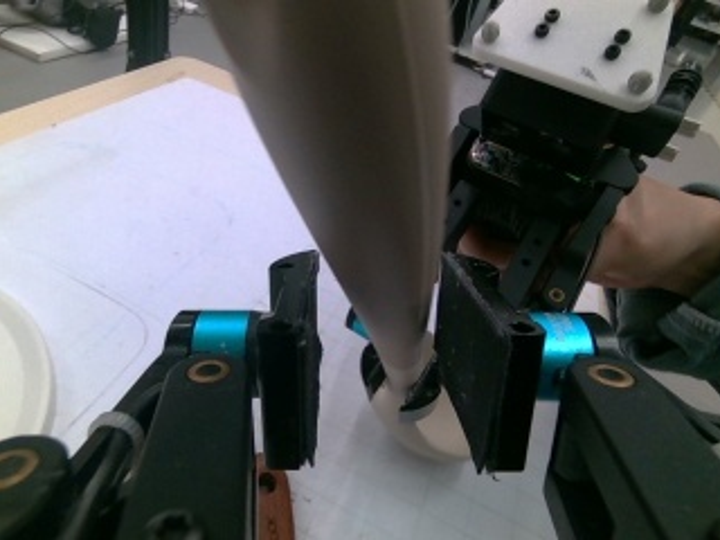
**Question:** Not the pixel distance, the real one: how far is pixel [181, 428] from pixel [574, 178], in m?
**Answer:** 0.170 m

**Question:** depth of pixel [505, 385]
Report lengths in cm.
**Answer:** 7.6 cm

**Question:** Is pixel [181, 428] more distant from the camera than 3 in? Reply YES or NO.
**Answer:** NO

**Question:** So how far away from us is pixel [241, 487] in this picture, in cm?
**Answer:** 5.0 cm

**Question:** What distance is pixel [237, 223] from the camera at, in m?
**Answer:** 0.389 m

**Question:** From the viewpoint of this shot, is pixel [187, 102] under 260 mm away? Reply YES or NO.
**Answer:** NO

